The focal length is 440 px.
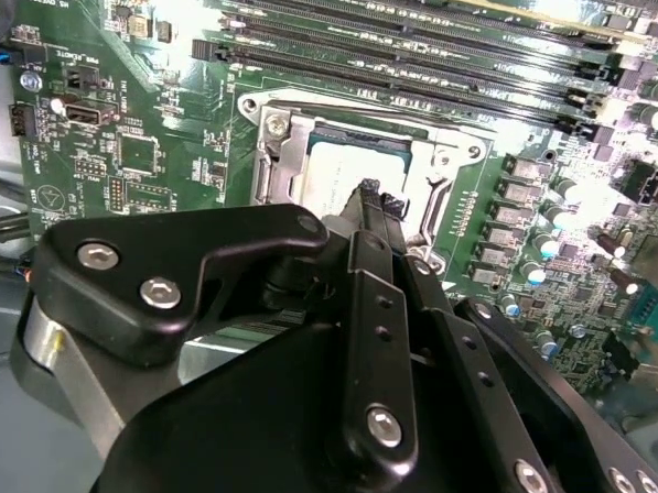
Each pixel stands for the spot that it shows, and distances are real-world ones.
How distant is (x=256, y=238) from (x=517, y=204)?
13.6cm

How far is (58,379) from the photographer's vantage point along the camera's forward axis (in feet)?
0.245

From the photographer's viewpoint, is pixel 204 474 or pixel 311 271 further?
pixel 311 271

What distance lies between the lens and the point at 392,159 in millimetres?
177

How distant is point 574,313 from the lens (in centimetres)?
21.5

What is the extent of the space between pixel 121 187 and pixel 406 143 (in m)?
0.126

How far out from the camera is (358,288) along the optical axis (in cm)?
9.2

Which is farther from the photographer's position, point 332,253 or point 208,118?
point 208,118

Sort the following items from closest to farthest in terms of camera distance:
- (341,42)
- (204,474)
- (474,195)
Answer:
(204,474) → (341,42) → (474,195)

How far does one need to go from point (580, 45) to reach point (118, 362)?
18.1cm

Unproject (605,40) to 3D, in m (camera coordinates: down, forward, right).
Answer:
(-0.077, 0.158, 0.103)

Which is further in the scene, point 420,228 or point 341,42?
point 420,228

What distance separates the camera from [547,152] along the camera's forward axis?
0.180 m

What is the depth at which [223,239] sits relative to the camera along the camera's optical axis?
0.300 ft

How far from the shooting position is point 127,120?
0.181 meters

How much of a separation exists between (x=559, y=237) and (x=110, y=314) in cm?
19.0

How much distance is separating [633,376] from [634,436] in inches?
1.15

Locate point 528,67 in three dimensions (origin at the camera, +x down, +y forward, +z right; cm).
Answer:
(-6.8, 16.4, 7.6)

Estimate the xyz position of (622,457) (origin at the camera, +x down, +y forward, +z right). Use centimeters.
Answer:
(4.0, 8.2, 5.6)

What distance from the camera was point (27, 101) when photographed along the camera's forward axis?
0.589 feet

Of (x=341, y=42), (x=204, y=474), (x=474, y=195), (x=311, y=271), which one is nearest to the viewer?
(x=204, y=474)

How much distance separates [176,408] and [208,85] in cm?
14.5

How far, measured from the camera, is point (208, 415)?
61 mm
